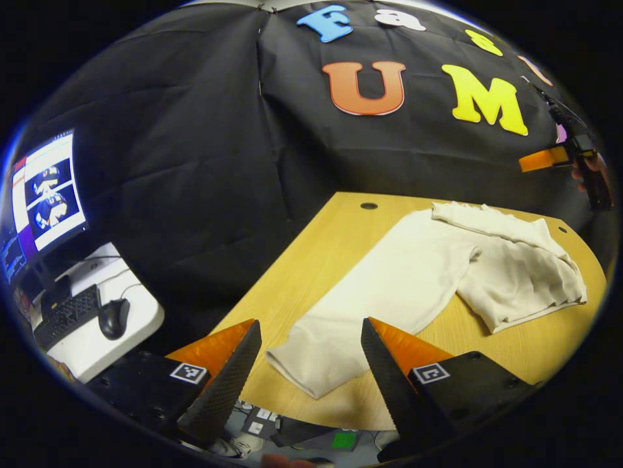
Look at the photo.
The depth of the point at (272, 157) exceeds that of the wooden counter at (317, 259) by 37 centimeters.
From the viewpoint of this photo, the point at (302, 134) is 68 centimeters away.
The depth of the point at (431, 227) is 39 centimeters.
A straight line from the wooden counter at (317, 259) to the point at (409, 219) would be 23 centimeters long.
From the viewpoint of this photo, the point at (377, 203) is 61 centimeters away.
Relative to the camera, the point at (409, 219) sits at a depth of 42 centimeters.
